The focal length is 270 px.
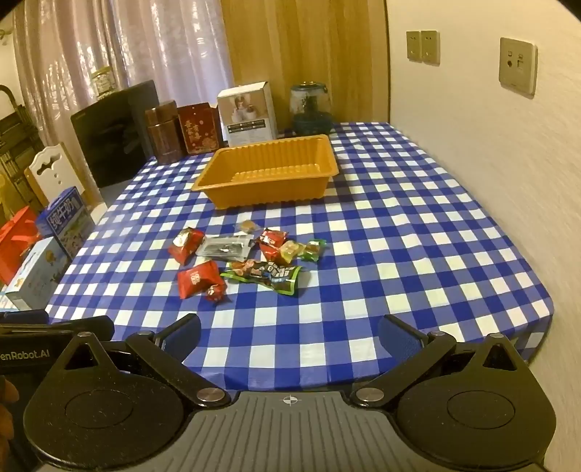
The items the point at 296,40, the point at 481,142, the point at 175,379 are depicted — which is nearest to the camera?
the point at 175,379

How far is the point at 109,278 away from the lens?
41.3cm

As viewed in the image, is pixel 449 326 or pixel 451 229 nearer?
pixel 449 326

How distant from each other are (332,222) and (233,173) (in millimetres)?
325

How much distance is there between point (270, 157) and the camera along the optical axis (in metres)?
0.634

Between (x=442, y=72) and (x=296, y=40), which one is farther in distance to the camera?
(x=296, y=40)

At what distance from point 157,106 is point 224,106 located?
22.4cm

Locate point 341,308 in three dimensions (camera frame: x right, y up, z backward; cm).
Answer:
(6.2, -7.1, -32.5)

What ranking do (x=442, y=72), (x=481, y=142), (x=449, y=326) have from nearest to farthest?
(x=449, y=326) → (x=481, y=142) → (x=442, y=72)

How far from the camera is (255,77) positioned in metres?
0.733

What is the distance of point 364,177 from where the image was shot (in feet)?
1.852

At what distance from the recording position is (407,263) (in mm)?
366

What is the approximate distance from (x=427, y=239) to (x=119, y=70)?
1.949m

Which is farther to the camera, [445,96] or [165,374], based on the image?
[445,96]

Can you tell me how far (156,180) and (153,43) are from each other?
1309 mm

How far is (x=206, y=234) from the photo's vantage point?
1.579 ft

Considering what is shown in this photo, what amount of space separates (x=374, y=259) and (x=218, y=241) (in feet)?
0.798

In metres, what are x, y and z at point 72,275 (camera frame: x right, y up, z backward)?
(-0.454, -0.050, -0.431)

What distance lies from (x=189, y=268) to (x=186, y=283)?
5.2 cm

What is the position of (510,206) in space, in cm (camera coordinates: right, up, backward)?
(38.8, 7.8, -36.0)

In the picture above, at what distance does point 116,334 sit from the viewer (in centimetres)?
32.3

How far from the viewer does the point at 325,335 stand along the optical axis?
30.0 centimetres

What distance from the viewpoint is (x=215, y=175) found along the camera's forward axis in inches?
22.55
